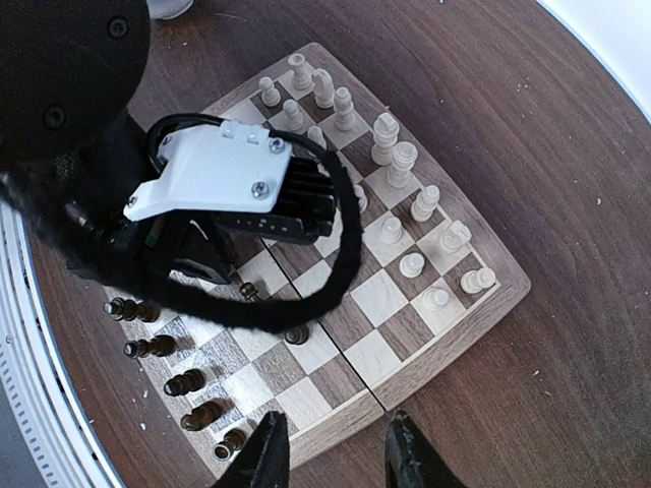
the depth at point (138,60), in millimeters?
Roughly 72 millimeters from the viewpoint.

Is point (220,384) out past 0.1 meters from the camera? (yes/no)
Yes.

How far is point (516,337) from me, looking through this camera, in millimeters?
I'd estimate 245 millimeters.

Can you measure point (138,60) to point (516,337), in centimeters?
~29.3 centimeters

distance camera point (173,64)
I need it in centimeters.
Around 33.0 centimeters.

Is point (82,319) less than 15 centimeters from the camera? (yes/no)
No.

